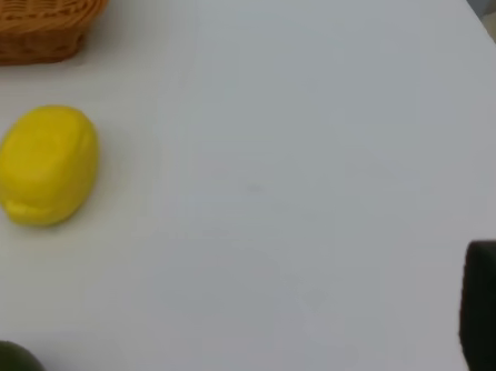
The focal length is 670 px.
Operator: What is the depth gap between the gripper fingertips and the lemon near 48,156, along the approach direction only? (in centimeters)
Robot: Around 26.9 centimeters
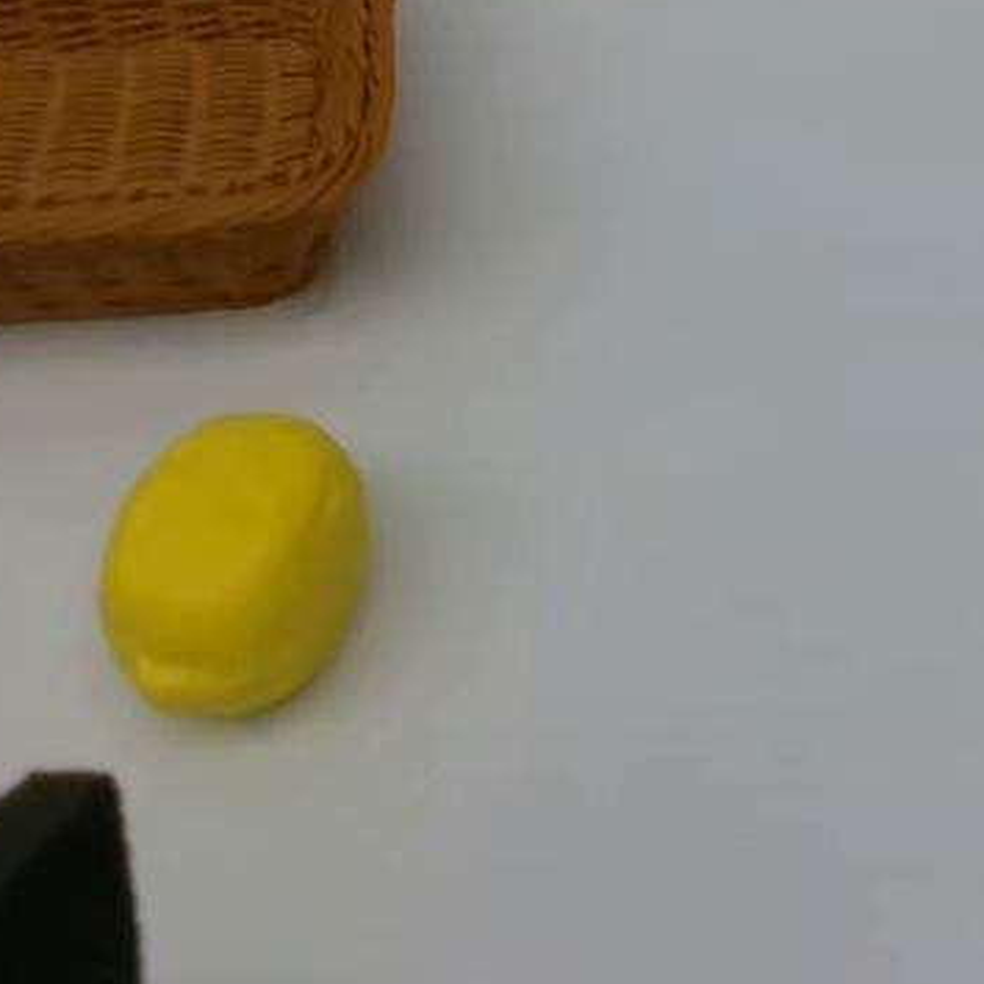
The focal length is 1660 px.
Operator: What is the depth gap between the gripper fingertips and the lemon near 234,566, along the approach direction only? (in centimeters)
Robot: Around 25.9 centimeters
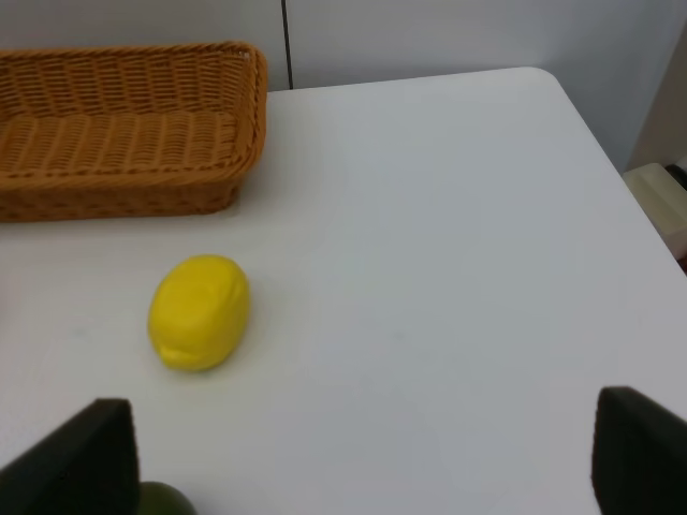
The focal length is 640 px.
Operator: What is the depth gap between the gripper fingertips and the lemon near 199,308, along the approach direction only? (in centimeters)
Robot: Around 26.6 centimeters
